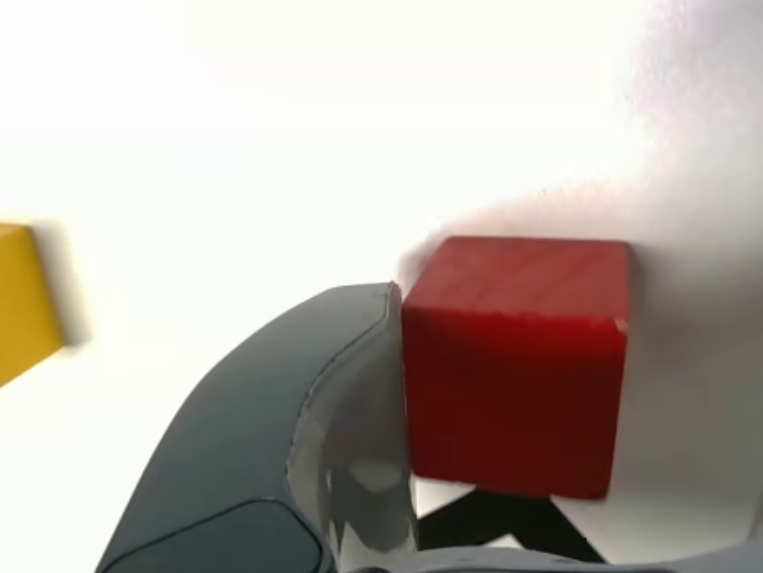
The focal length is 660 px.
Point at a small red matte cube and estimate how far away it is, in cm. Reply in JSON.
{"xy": [516, 323], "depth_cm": 11.1}
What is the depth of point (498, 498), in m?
0.186
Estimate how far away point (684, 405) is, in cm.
15.6
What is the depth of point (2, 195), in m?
0.189
